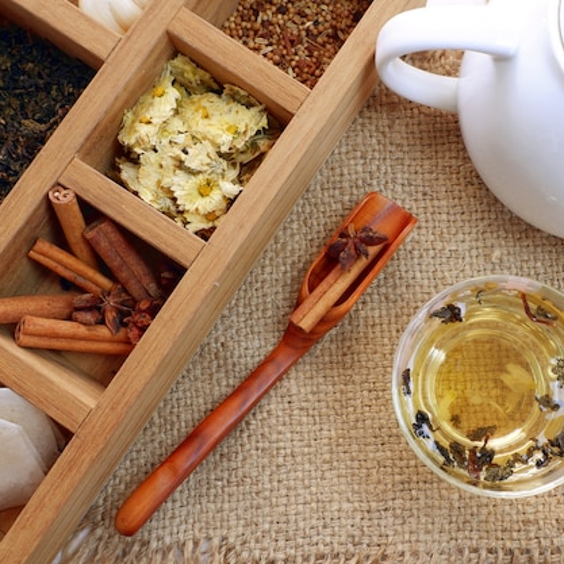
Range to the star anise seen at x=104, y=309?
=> 623 millimetres
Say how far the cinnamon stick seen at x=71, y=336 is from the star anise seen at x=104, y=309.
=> 20 millimetres
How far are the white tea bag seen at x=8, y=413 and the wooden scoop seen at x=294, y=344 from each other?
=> 130 millimetres
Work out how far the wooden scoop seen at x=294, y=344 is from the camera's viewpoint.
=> 646 millimetres
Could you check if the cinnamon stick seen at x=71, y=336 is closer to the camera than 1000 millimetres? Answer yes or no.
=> yes
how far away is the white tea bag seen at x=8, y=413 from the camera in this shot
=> 614 millimetres
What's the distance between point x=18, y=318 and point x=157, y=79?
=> 121 millimetres
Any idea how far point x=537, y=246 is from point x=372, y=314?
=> 84 millimetres
